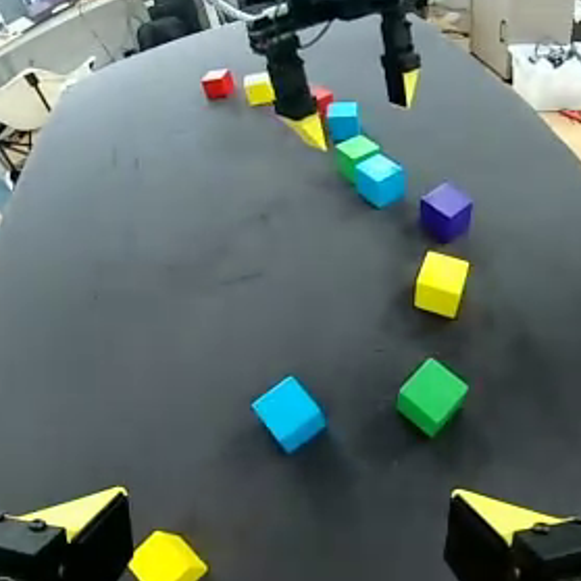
Taking the blue cube at (x=282, y=409) as the fixed target, in which direction, right or left, must the green cube at (x=430, y=394) travel within the frame?
Answer:
left
If the blue cube at (x=282, y=409) were picked up and set down at the yellow cube at (x=440, y=284), which way would it have moved across the image: left or right?
Answer:
right
Image-space vertical direction needed to move the yellow cube at (x=440, y=284) onto the blue cube at (x=282, y=409): up or down?
Answer:
down
Hey, how would you shift the green cube at (x=430, y=394) so it ends up where the purple cube at (x=444, y=211) is? Use the camera's left/right, up/down and forward/back. Measure in cm. Roughly is fine. Count right and down and forward as positive.
Answer:
[4, -13, 7]
Is the measured width of the blue cube at (x=282, y=409) above 2 centimetres?
Answer:
yep
